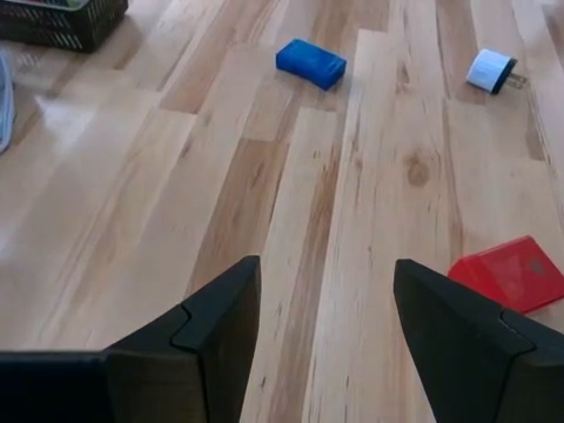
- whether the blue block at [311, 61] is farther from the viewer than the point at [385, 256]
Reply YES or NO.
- YES
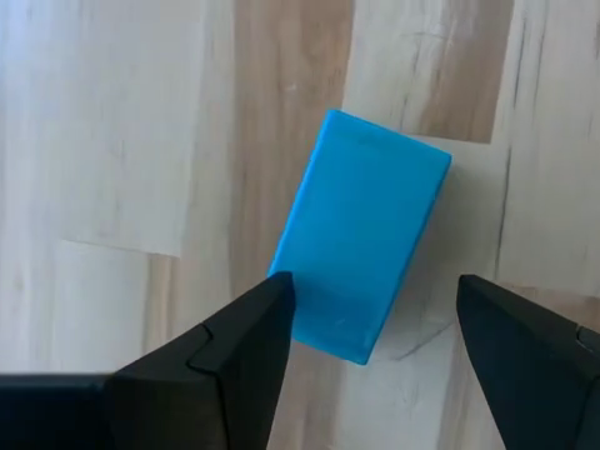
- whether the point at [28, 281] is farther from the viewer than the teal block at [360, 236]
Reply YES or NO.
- YES
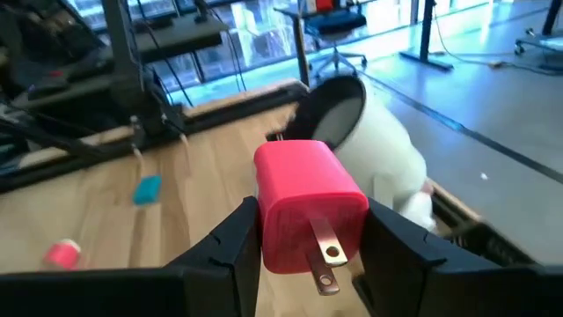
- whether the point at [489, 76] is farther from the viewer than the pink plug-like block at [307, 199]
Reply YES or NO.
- YES
